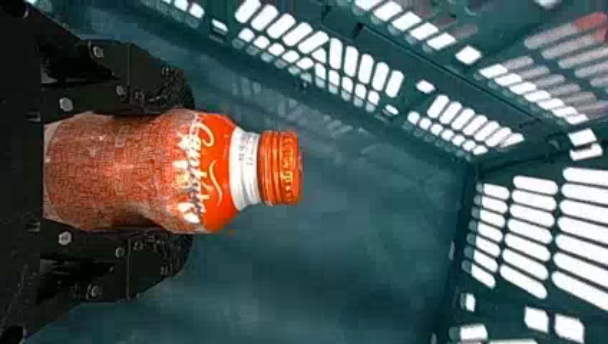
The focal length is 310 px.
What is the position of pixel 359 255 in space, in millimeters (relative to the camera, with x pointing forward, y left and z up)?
(299, -53, -82)

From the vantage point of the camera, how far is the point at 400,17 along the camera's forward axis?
0.19 metres

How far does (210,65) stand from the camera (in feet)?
0.94

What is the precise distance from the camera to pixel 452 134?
292 mm

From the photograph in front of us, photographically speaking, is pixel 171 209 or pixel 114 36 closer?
pixel 171 209

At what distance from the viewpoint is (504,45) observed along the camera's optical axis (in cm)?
18.7

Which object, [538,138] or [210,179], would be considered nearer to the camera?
[210,179]

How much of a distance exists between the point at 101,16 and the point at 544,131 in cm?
38.7

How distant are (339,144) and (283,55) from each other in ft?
0.33

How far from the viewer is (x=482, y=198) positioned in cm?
30.9

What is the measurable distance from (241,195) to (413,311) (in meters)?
0.24

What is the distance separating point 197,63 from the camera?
285mm

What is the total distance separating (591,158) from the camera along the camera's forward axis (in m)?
0.23

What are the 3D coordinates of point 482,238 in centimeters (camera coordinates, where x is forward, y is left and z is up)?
(29.1, -16.8, -6.4)

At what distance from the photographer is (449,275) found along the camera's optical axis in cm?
31.3

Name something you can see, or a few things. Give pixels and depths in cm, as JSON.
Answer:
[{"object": "orange bottle", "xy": [208, 172], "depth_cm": 13.6}]

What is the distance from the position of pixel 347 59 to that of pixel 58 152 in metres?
0.20

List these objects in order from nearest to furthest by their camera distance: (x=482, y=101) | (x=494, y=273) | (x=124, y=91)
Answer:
(x=124, y=91), (x=482, y=101), (x=494, y=273)
